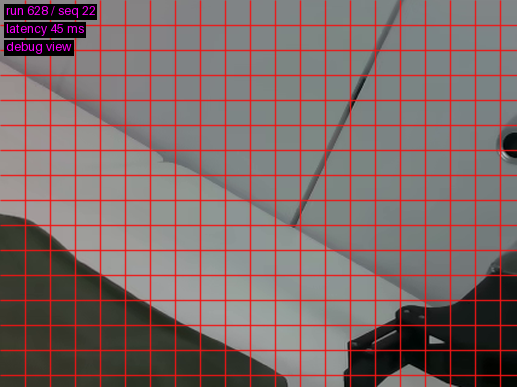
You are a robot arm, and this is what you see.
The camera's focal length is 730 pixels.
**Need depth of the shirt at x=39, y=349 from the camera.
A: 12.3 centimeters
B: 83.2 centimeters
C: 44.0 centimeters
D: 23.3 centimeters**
C: 44.0 centimeters

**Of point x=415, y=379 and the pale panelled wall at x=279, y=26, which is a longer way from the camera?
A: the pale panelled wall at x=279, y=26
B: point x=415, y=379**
A: the pale panelled wall at x=279, y=26

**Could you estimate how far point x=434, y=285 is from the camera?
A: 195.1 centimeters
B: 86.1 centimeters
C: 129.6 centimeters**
B: 86.1 centimeters

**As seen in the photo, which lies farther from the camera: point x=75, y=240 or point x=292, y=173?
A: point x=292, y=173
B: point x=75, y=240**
A: point x=292, y=173

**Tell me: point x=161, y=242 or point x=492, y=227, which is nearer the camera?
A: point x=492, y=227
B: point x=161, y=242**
B: point x=161, y=242

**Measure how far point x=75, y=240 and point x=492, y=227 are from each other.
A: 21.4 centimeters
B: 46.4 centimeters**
B: 46.4 centimeters

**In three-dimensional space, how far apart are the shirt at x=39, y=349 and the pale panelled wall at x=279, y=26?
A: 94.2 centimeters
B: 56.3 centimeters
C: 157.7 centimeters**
B: 56.3 centimeters

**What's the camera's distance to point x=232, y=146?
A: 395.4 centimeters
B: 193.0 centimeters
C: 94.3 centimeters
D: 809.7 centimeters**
C: 94.3 centimeters

